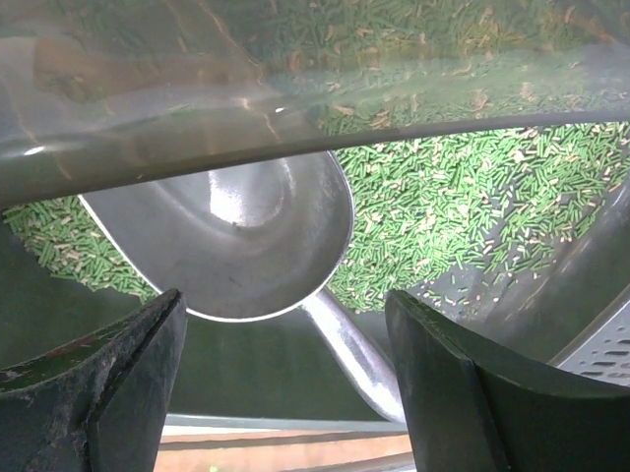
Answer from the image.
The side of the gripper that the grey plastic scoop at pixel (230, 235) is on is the left.
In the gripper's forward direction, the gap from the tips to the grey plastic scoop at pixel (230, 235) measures 4.2 centimeters.
